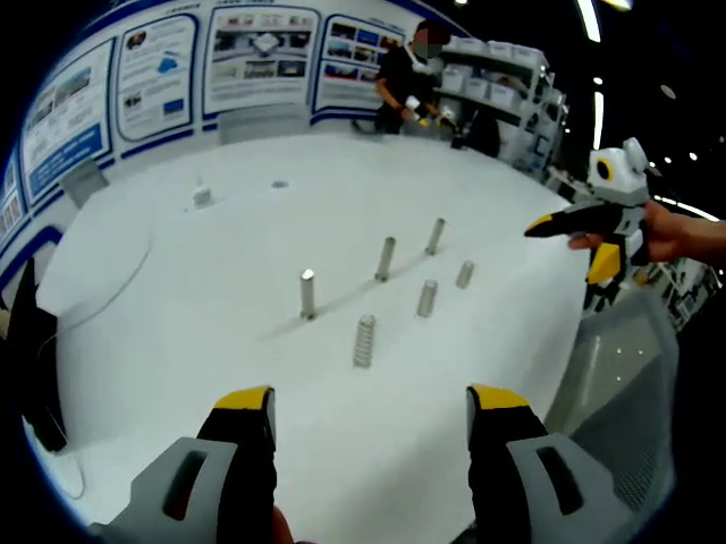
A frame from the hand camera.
### Work out how far the point at (377,272) is from the camera's viewpoint.
The point at (377,272) sits about 290 mm away.

### From the point at (387,359), how far is the point at (377,272)?
111 mm

### Camera-to-point at (440,86) range?
Somewhere near 2039 mm.

### If you measured straight from the point at (163,265) to the point at (440,86) with a ruler, what would you get?
They're about 3043 mm apart.

### Which has the larger depth value, the point at (163,265) or the point at (349,154)?
It's the point at (349,154).

